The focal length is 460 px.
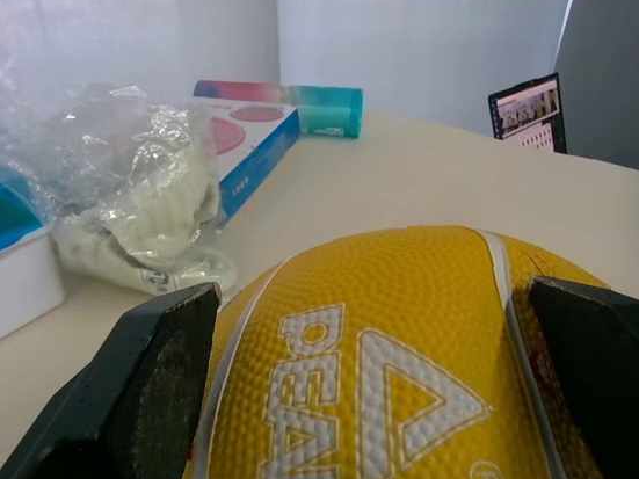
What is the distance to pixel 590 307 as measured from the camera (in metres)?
0.074

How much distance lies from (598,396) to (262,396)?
5.7 cm

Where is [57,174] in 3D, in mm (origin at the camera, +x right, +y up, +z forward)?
(-164, 41, 287)

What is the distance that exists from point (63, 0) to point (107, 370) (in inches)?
27.65

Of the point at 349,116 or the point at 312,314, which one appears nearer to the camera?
the point at 312,314

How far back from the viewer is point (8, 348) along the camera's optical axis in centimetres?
29.7

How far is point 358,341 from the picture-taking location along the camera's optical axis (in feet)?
0.273

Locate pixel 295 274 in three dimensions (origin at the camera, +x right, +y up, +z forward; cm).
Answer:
(-0.6, -0.9, 11.5)

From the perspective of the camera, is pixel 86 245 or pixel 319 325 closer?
pixel 319 325

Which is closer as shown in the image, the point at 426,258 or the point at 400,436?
the point at 400,436

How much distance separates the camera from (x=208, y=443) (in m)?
0.084

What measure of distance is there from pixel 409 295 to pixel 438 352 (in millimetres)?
15

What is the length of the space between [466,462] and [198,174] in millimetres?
309

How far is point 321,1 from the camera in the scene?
3.134 ft

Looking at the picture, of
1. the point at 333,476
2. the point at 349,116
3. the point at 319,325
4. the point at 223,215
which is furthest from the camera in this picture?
the point at 349,116

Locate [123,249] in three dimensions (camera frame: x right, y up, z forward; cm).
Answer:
(-12.9, -0.7, 30.2)

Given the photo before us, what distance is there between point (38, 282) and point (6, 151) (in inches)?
3.51

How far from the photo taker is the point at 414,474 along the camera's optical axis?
6.7 cm

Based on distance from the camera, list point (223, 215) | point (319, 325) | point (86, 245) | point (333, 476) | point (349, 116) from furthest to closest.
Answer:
point (349, 116) → point (223, 215) → point (86, 245) → point (319, 325) → point (333, 476)

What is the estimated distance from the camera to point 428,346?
82 mm

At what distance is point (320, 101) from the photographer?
0.595 metres

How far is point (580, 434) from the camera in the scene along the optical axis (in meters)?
0.077
